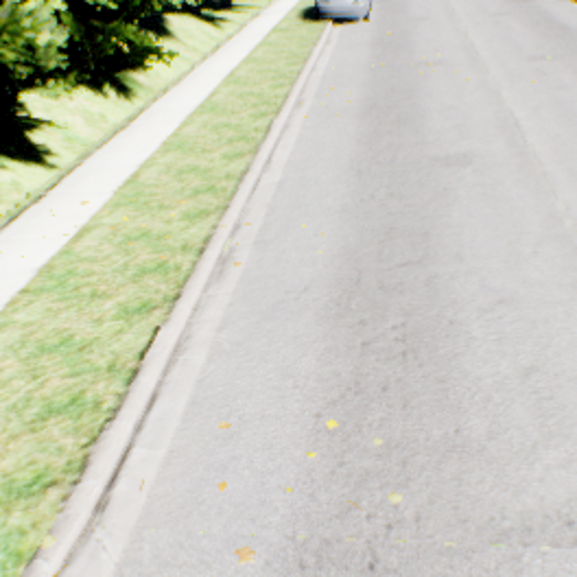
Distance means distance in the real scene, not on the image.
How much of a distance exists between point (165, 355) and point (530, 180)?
21.0 ft

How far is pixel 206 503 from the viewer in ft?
16.3

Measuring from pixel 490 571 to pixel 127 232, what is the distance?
6.64 meters

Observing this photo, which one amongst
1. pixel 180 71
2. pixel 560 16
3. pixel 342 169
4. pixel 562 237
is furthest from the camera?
pixel 560 16

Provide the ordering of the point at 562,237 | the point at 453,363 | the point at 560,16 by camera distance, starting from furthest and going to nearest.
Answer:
the point at 560,16
the point at 562,237
the point at 453,363

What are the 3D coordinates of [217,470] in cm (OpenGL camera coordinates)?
(-55, -141, -529)

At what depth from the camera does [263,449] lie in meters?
5.47

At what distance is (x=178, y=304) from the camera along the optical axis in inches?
295

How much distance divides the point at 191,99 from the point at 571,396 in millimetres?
12578

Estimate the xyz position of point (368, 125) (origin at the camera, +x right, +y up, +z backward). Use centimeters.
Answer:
(153, 308, -1363)

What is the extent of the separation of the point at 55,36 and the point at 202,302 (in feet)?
17.0

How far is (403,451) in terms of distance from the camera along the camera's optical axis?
17.5 feet

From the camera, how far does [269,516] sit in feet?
15.8

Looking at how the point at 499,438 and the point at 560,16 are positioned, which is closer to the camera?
the point at 499,438

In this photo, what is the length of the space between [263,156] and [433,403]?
7133 millimetres

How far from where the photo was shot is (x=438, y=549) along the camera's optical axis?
4458 millimetres

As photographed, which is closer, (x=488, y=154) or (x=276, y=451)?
(x=276, y=451)

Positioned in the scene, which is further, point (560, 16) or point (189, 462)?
point (560, 16)

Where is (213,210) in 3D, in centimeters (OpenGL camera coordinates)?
(-106, 106, -988)

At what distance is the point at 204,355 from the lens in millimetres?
6776

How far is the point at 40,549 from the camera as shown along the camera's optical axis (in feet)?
14.9

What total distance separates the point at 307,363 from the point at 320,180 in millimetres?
5145

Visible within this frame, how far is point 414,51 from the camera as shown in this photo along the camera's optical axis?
20.1m
